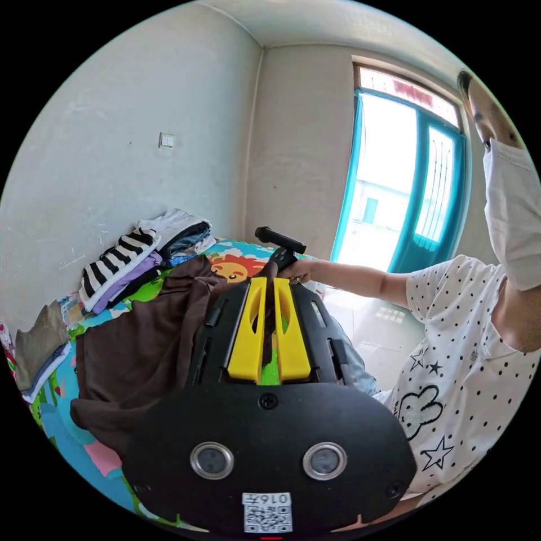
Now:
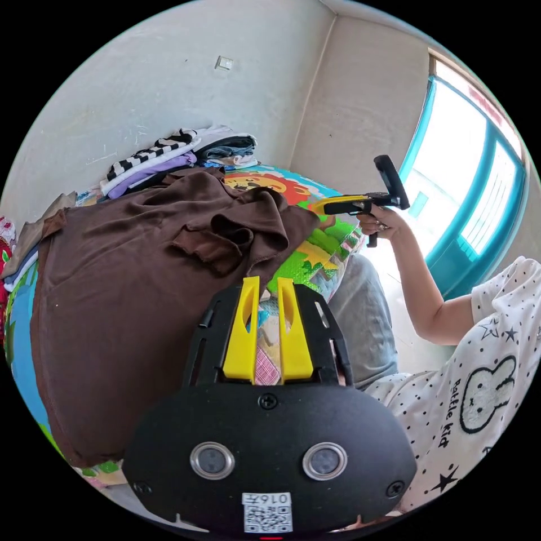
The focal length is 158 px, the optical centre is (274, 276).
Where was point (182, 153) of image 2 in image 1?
[148, 255]
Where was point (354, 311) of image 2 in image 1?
hidden
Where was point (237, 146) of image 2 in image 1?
[195, 234]
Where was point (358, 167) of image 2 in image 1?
[304, 211]
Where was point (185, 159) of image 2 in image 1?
[152, 261]
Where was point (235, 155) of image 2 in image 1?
[195, 244]
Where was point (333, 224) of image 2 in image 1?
hidden
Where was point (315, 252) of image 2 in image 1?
hidden
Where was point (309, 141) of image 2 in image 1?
[255, 198]
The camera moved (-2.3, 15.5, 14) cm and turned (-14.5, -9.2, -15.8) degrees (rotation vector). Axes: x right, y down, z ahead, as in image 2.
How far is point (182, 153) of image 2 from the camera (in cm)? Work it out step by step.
Same point in image 1: (148, 255)
Lens distortion: too large to triangulate
Depth ≈ 56.0 cm
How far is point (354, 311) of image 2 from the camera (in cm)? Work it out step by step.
Same point in image 1: hidden, so can't triangulate
Depth ≈ 43.8 cm
